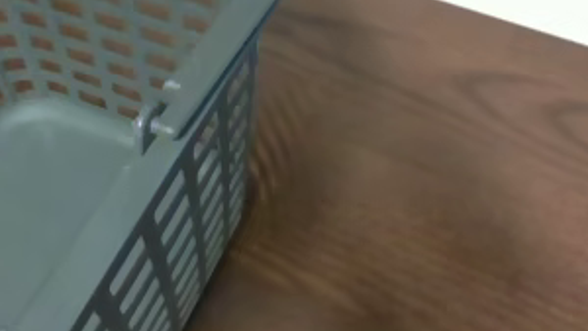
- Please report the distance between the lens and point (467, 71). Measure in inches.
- Roughly 24.0in from the viewpoint.
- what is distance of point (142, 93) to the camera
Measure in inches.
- It's roughly 19.5in from the lens.
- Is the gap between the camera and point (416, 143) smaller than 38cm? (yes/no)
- no
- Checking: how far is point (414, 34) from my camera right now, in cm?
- Point (414, 34) sits about 63.8cm away.
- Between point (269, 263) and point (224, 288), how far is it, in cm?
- It's about 4.0cm.
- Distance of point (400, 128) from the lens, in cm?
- Roughly 57.3cm.
